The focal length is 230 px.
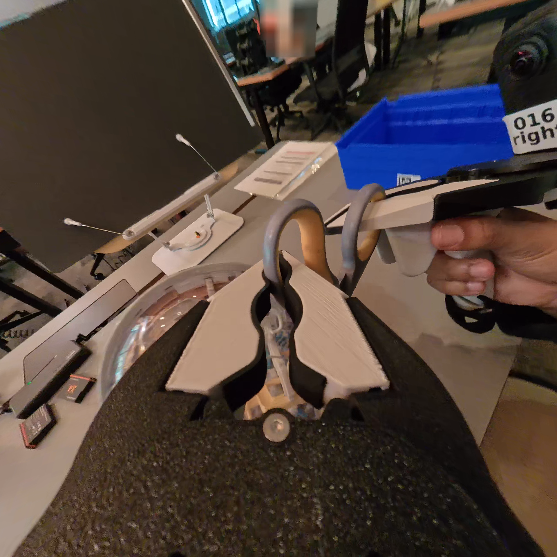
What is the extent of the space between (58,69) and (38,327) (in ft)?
7.432

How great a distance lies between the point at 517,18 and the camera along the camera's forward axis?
1.026 metres

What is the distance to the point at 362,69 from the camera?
2.018 meters

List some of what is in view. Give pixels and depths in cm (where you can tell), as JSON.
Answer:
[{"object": "dark panel", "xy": [105, 120], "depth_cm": 38.0}, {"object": "blue bin", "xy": [421, 144]}, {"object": "clear plastic ball", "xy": [144, 313]}, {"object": "clear holder", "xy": [286, 168]}]

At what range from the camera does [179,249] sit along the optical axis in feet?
1.936

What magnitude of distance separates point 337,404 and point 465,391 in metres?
0.275

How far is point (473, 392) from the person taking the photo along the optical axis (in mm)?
243

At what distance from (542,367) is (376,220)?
109.3cm

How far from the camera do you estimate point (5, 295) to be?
2464 millimetres

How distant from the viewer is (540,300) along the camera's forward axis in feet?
0.572

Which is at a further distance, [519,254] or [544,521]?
[544,521]

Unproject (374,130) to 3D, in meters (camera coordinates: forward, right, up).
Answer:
(0.544, 0.223, 0.344)

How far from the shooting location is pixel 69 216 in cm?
38.6

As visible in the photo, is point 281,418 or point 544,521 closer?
point 281,418

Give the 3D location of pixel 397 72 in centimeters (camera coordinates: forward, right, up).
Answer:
(297.0, 151.7, 261.6)

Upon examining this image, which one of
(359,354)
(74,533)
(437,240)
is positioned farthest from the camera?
(437,240)

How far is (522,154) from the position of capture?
17.8 cm

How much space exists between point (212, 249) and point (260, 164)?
0.400 meters
